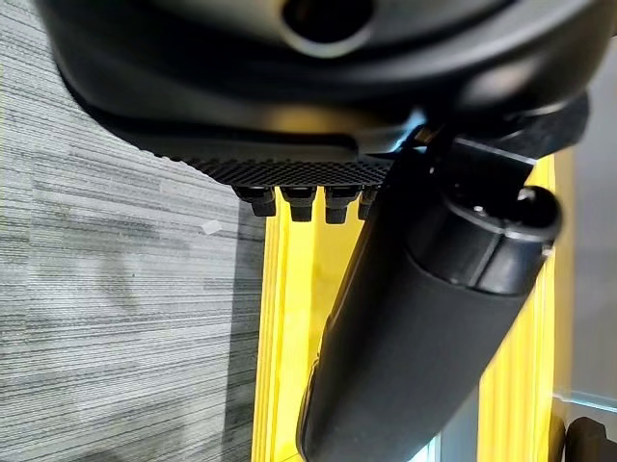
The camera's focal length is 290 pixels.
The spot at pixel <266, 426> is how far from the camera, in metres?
roughly 0.504m
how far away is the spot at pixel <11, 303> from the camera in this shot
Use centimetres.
roughly 42.5cm
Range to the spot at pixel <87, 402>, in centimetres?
roughly 48.6cm
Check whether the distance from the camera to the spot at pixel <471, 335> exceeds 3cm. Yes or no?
yes
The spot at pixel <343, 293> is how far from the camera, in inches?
roughly 3.0in
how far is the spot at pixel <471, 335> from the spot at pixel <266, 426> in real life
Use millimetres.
roughly 550mm
